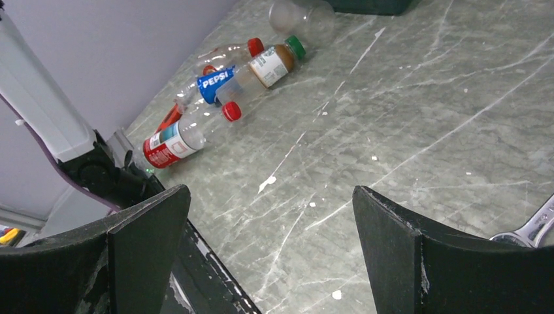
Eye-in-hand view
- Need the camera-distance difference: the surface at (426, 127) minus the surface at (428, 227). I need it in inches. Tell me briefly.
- Just about 9.6 in.
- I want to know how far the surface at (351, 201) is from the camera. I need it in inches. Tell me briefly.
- It's 13.1 in away.
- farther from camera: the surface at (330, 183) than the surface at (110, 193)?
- no
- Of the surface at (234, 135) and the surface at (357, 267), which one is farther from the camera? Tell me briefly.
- It's the surface at (234, 135).
